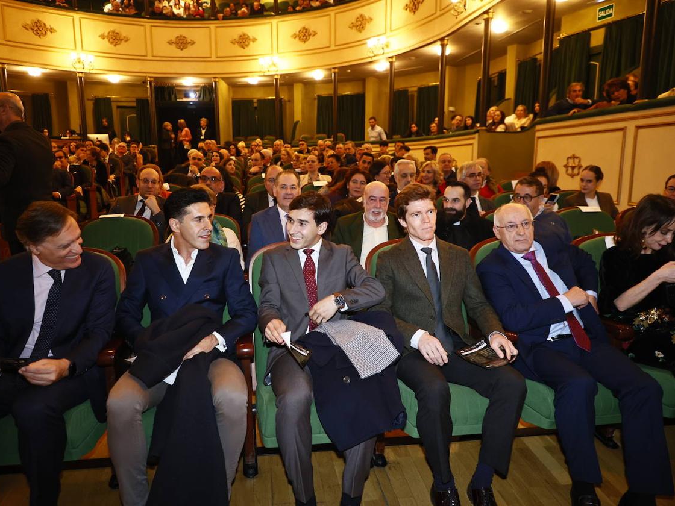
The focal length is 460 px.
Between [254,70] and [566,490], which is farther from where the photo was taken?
[254,70]

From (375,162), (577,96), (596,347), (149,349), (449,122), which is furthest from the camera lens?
(449,122)

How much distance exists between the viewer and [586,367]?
1.86 meters

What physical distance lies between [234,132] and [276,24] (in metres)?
3.93

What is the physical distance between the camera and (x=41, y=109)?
45.9 feet

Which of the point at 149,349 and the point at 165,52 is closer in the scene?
the point at 149,349

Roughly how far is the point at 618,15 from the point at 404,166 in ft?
23.9

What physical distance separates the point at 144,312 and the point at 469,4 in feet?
28.5

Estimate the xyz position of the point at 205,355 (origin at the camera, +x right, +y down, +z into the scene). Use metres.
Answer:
(-0.51, 0.40, 1.76)

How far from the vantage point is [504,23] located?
8.84 metres

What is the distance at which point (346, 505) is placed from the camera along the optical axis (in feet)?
5.49

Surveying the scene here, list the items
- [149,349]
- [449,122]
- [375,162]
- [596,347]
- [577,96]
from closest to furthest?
[149,349] < [596,347] < [375,162] < [577,96] < [449,122]

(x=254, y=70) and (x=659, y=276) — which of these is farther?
(x=254, y=70)

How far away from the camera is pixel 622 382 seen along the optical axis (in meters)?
1.72

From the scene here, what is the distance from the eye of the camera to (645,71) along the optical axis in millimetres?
5242

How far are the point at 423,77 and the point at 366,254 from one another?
1256 centimetres

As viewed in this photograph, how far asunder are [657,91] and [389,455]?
8492 mm

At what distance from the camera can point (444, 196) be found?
3054mm

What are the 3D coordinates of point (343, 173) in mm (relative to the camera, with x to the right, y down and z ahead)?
(52, -727, 4188)

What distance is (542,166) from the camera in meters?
4.06

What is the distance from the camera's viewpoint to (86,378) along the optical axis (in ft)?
5.45

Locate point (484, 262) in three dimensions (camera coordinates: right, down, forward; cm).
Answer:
(66, 4, 205)

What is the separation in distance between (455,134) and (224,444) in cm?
789
